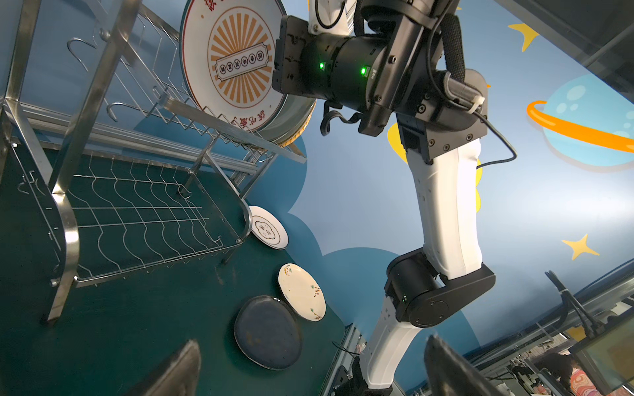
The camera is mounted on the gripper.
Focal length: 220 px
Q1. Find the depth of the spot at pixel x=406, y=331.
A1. 383 millimeters.

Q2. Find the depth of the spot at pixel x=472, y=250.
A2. 295 millimeters.

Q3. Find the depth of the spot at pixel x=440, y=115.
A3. 187 millimeters.

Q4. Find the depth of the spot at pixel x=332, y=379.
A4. 558 millimeters.

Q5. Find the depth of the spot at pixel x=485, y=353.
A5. 652 millimeters.

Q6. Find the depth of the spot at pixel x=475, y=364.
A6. 646 millimeters.

